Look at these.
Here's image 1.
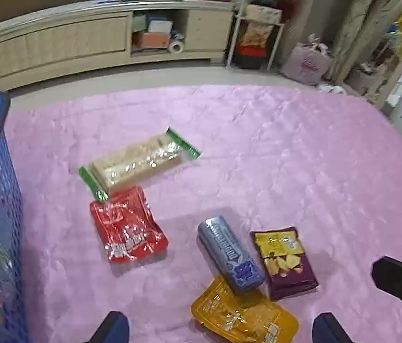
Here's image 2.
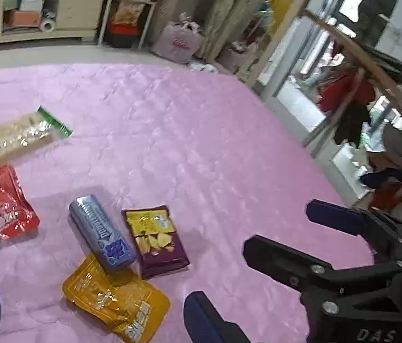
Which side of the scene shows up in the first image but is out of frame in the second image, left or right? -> left
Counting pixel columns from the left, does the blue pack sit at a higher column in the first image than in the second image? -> yes
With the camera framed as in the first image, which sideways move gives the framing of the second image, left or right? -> right
